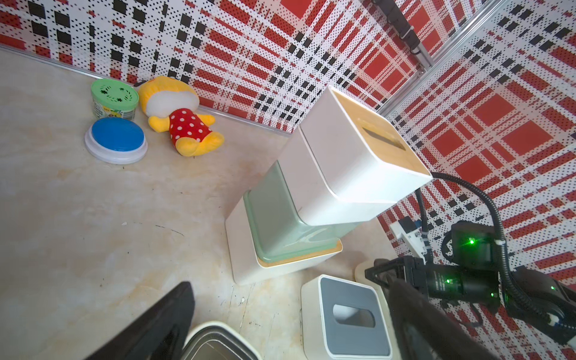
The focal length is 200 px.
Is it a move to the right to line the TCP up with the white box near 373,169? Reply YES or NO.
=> YES.
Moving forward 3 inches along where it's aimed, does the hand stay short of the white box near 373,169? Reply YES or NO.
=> YES.
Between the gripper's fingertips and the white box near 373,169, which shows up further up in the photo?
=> The white box near 373,169.
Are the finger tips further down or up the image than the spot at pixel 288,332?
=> Up.
